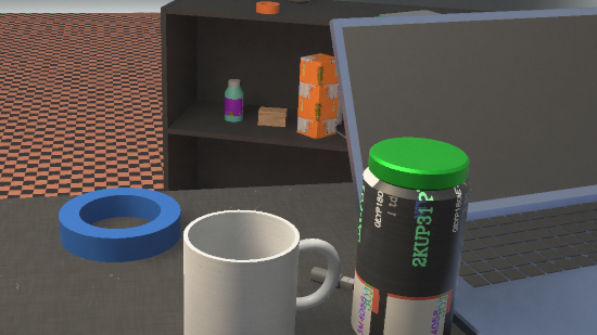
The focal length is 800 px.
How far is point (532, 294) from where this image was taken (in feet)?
2.189

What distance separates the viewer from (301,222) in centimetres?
80.0

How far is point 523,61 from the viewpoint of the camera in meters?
0.860

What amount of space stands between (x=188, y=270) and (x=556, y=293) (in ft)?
1.022

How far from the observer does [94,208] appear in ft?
2.537

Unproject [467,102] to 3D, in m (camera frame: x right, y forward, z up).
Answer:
(0.173, 0.828, 0.067)

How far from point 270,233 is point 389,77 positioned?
0.833 ft

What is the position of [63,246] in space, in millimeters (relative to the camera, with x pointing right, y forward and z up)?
(-216, 728, -73)

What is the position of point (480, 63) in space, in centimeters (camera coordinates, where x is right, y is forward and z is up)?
(18.9, 83.9, 10.8)

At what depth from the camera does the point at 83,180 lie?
246.8 centimetres

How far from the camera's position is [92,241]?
0.699 m

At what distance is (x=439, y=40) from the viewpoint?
2.702 feet

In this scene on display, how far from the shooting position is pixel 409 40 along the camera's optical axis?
2.660 feet

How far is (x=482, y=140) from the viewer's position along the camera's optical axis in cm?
82.9

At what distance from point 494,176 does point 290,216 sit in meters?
0.214
